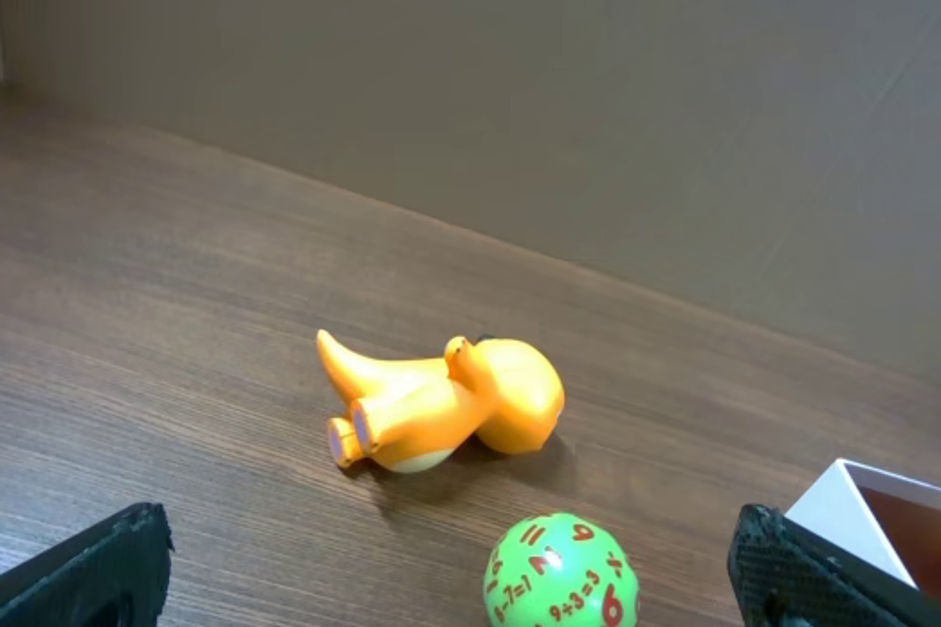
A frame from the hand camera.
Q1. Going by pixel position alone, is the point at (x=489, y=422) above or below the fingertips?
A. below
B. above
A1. B

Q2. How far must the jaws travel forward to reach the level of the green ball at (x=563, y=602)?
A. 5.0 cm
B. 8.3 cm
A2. B

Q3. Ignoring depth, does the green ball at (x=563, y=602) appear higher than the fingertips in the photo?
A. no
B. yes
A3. A

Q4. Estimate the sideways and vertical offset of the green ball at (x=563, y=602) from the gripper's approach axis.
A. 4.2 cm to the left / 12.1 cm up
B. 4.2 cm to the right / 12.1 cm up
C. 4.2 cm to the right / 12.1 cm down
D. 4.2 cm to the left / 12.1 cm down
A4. C

